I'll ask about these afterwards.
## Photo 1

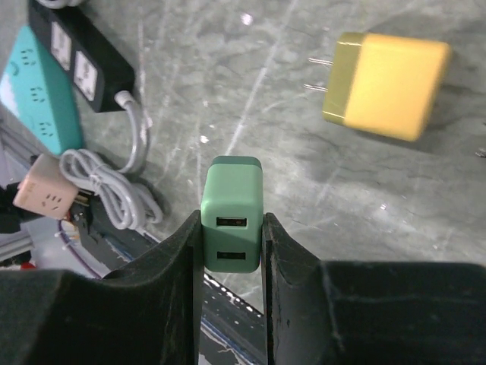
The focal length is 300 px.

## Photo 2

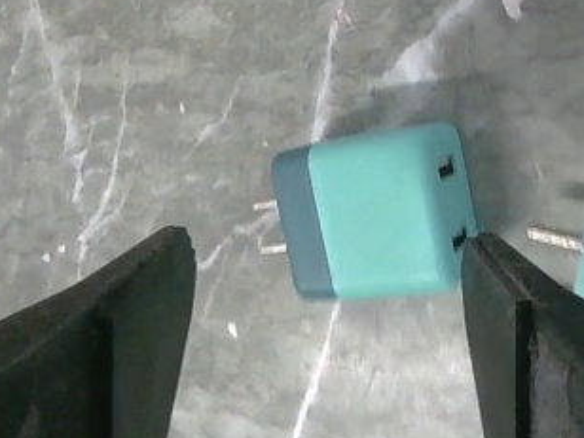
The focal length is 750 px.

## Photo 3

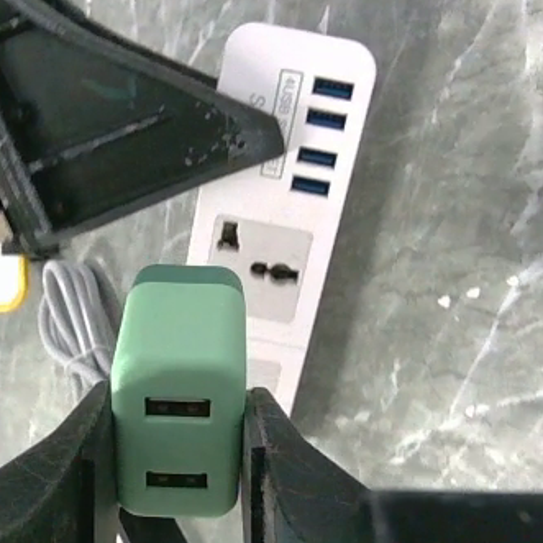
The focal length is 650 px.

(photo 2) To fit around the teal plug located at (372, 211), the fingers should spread 4.9 cm.
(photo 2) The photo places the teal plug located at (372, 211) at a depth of 18.2 cm.
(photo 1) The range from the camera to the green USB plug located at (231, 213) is 12.3 cm.
